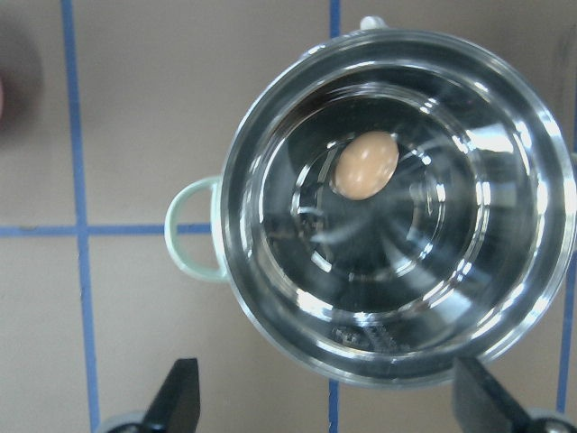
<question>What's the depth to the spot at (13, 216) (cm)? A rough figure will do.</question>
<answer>Depth: 38 cm.</answer>
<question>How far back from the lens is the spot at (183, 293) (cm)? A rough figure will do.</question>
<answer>Approximately 40 cm.</answer>
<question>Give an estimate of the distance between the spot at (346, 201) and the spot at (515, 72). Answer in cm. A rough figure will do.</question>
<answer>Close to 16 cm.</answer>
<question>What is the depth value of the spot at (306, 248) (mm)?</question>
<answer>I'd say 362 mm.</answer>
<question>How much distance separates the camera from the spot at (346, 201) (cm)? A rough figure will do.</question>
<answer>Its depth is about 36 cm.</answer>
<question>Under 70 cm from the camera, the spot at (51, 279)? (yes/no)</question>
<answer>yes</answer>
